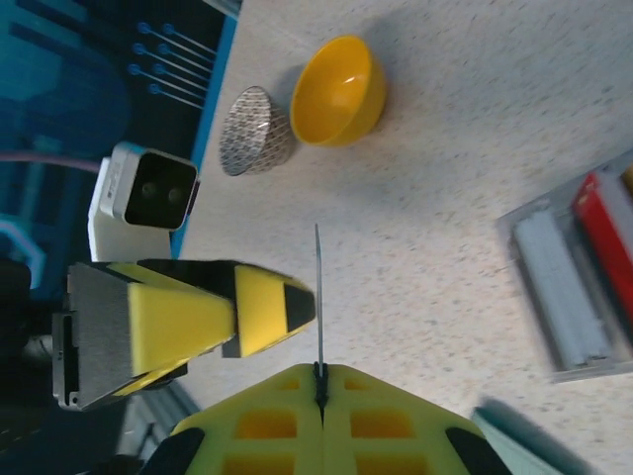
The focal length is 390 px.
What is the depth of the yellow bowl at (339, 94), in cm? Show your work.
Physical size ≈ 10.9 cm
Edges: (338, 38), (338, 145)
Apparent size = 145 - 38 = 107 px
Distance from the camera = focal length × physical size / apparent size = 390 × 10.9 / 107 = 39.7 cm
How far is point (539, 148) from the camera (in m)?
0.28
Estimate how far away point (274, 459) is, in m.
0.06
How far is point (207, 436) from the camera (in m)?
0.06
